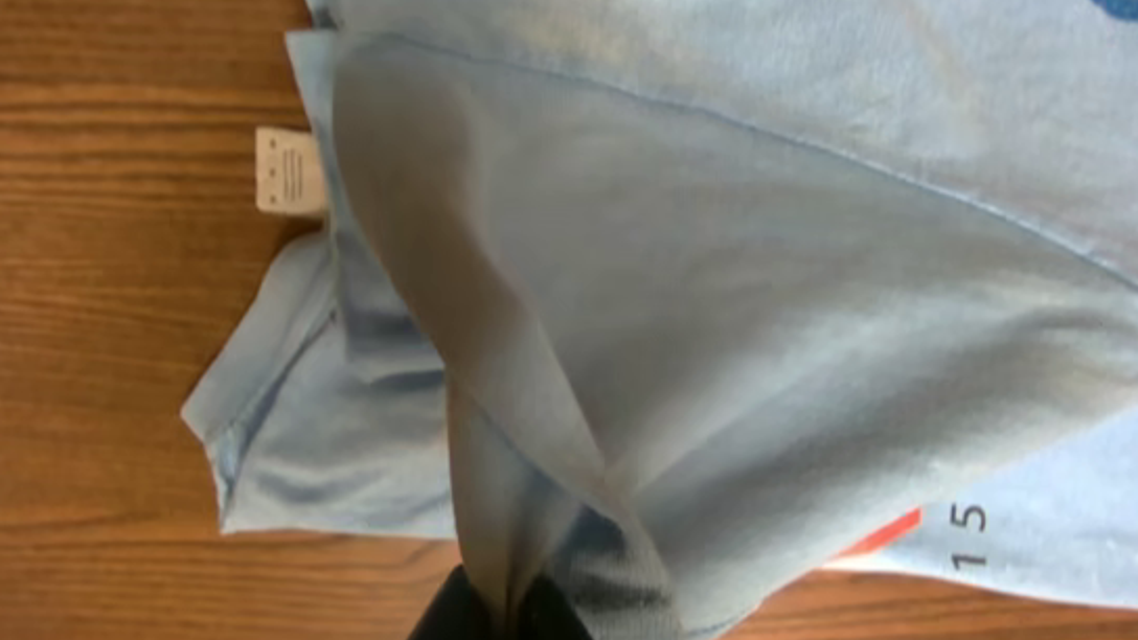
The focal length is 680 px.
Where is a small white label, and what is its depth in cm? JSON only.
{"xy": [291, 191], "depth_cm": 21.9}
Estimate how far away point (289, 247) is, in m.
0.22
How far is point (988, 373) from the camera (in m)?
0.22
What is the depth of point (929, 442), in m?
0.23
